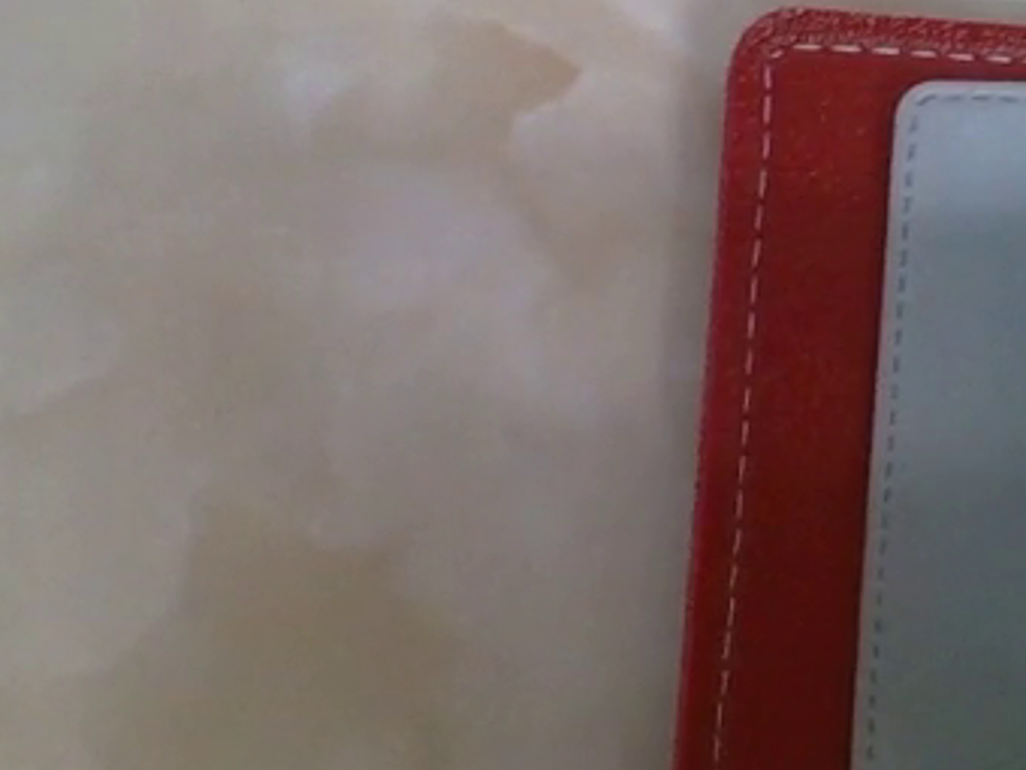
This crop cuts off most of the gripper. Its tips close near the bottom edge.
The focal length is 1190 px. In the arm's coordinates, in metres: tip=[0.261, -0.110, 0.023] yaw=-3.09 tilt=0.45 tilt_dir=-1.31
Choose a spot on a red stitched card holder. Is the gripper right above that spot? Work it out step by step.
Red stitched card holder: at (822, 80)
Spot straight below the gripper: (554, 694)
Gap right in the image: about 0.022 m
Gap up in the image: about 0.053 m
Image right, in the arm's axes = (cos(yaw), sin(yaw)) = (cos(-3.09), sin(-3.09)) = (-0.999, -0.052)
Image up, in the arm's axes = (-sin(yaw), cos(yaw)) = (0.052, -0.999)
Move = gap right * image right + gap up * image up = 0.022 * (-0.999, -0.052) + 0.053 * (0.052, -0.999) = (-0.019, -0.054) m
Goal = tip + move = (0.261, -0.110) + (-0.019, -0.054) = (0.242, -0.164) m
Distance to move = sqrt((-0.019)^2 + (-0.054)^2) = 0.057 m
Lined up (within 0.02 m)? 0.057 >= 0.02, so no
